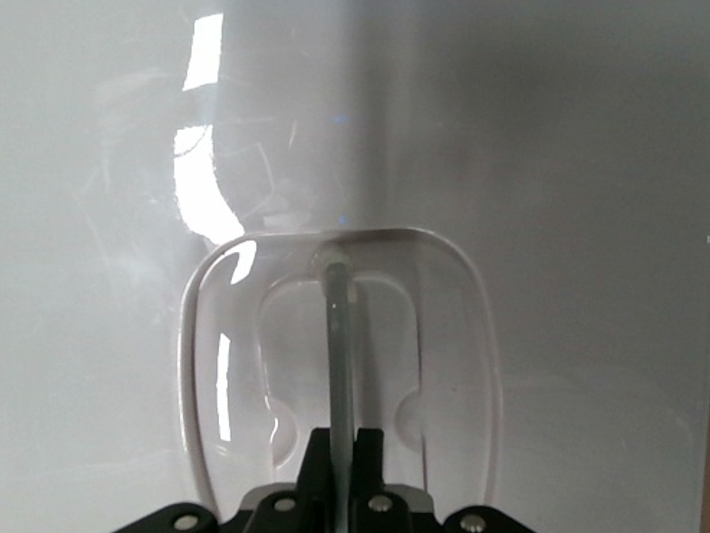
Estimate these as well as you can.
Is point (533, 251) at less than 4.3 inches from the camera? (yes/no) No.
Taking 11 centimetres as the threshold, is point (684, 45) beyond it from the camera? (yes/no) Yes.
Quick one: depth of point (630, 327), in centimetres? 18.4 centimetres.
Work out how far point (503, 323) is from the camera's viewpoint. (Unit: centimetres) 18.3 centimetres.
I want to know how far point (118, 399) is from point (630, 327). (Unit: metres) 0.171 metres.
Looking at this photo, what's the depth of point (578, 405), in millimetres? 191 millimetres.
